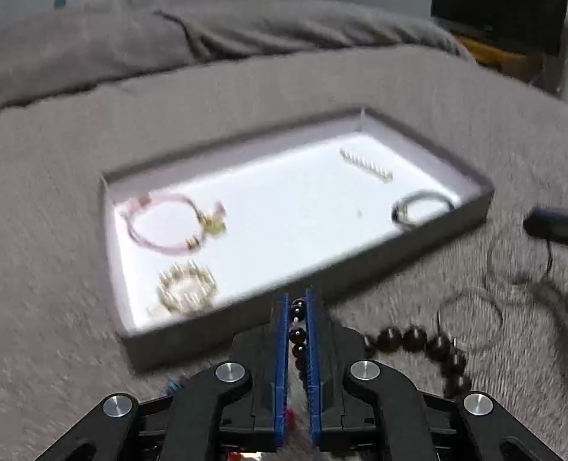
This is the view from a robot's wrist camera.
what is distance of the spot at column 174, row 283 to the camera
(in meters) The depth is 0.244m.
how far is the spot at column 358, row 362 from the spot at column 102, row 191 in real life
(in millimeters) ~279mm
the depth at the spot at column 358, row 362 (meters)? It's 0.079m away.
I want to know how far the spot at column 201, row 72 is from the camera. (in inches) Looks like 25.2in.
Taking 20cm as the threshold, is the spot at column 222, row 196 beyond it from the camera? yes
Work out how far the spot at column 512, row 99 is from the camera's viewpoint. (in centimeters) It's 54.4cm away.
